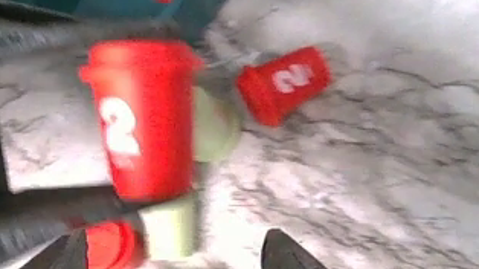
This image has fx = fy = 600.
Relative to the camera, the cup at (273, 89) sits at a depth of 305 mm.
The width of the cup at (273, 89) is 27 mm.
The actual length of the cup at (273, 89) is close to 46 mm.
